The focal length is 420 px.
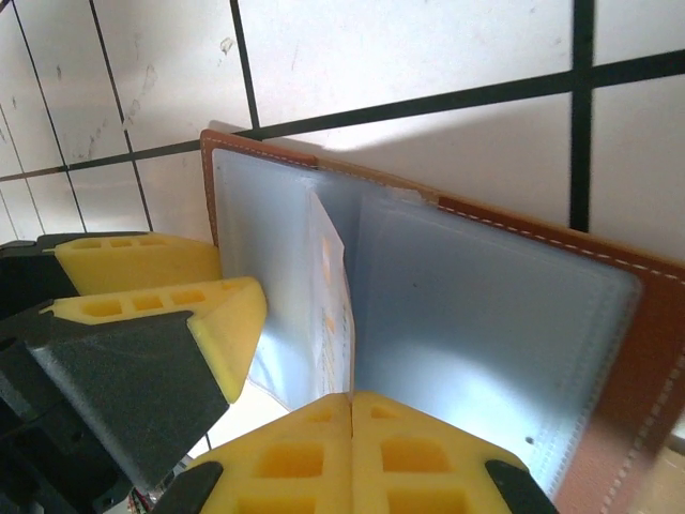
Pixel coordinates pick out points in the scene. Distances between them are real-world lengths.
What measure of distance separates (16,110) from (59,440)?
29.7cm

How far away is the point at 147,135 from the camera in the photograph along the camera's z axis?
19.4cm

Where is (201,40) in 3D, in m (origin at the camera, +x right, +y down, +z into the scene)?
(-0.050, -0.079, 0.150)

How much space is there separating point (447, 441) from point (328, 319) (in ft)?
0.192

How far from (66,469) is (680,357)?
0.154m

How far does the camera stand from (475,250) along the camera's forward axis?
10.0cm

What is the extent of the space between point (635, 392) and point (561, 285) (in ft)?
0.086

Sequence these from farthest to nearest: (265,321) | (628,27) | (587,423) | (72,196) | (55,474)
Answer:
(72,196)
(265,321)
(55,474)
(587,423)
(628,27)

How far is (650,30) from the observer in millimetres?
73

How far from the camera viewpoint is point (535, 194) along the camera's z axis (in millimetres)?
93

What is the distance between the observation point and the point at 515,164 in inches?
3.70

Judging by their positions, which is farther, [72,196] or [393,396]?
[72,196]

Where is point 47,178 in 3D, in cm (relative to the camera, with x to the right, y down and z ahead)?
(-21.4, -6.0, 30.4)

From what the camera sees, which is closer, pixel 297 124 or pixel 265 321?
pixel 297 124

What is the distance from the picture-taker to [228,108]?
5.96 inches

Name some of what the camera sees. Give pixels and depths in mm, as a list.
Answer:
- thin pale credit card [332,289]: 112 mm

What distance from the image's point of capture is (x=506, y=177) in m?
0.096

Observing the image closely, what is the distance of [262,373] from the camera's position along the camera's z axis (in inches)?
6.97
